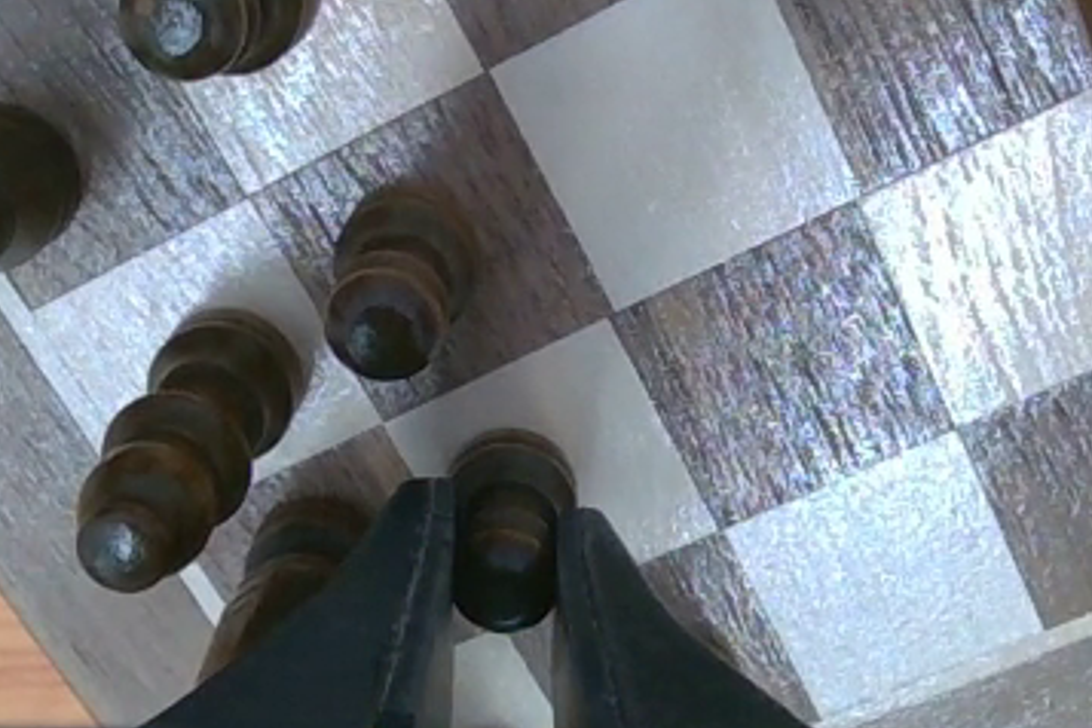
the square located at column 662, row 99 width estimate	0.029 m
